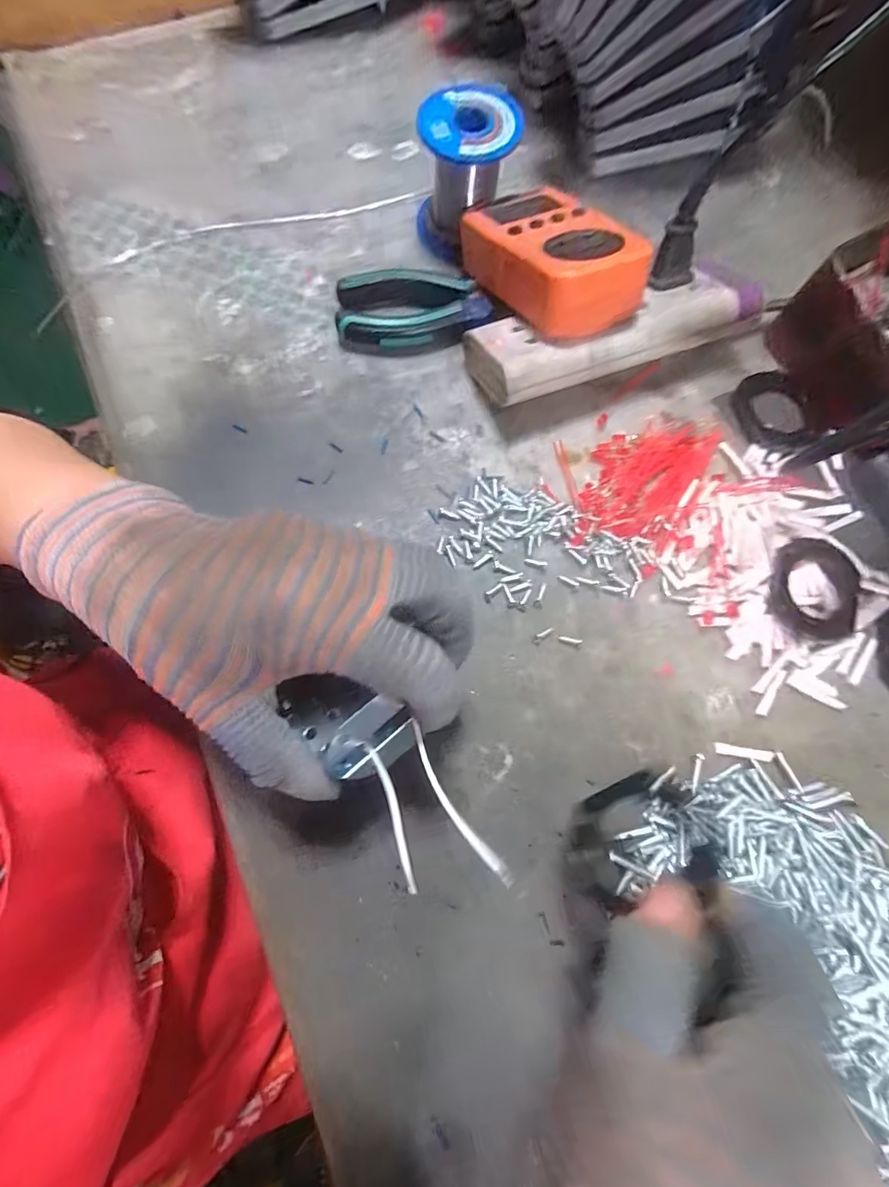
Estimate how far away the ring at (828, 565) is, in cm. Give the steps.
Edges: (816, 538), (816, 643)
True size ≈ 6.0 cm
Size in the image = 643 − 538 = 105 px
Focal length ≈ 490 px
Distance from the camera = focal length × true size ÷ size in the image = 490 × 6.0 ÷ 105 = 28.0 cm
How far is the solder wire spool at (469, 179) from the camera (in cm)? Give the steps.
Edges: (496, 85), (421, 240)
True size ≈ 11.4 cm
Size in the image = √((496 − 421)² + (240 − 85)²) = 172 px
Distance from the camera = focal length × true size ÷ size in the image = 490 × 11.4 ÷ 172 = 32.5 cm
